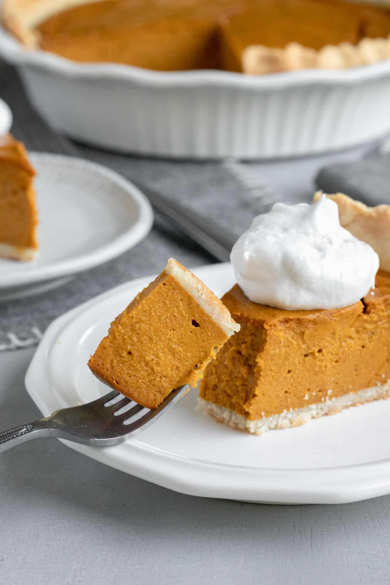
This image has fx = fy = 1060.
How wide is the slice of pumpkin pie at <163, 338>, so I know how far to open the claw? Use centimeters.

Probably around 3 cm.

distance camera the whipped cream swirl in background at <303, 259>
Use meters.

Estimated at 0.32 m.

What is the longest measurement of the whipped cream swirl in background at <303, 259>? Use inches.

Around 2 in long.

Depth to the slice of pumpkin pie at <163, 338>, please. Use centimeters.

Roughly 32 cm from the viewpoint.

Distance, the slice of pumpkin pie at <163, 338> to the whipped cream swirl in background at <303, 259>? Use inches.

2 in or so.

